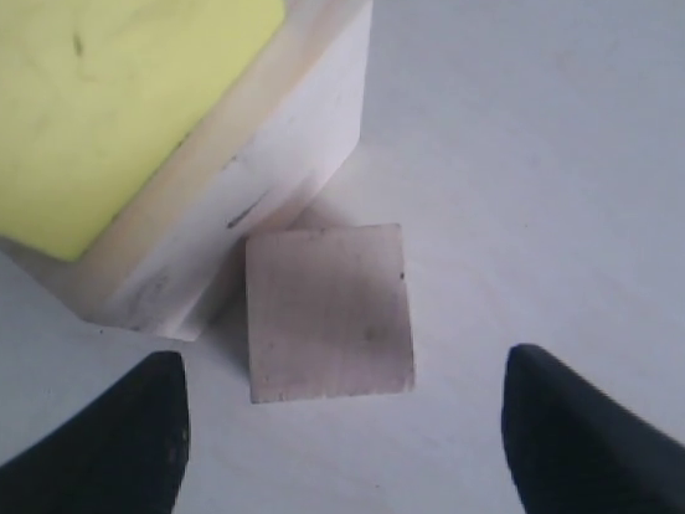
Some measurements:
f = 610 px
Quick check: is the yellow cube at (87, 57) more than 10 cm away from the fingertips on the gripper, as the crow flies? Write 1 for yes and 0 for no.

0

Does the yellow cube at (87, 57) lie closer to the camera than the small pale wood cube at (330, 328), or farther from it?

closer

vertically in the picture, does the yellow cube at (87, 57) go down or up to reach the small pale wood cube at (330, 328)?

down

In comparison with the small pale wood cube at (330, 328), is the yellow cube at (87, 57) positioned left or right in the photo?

left

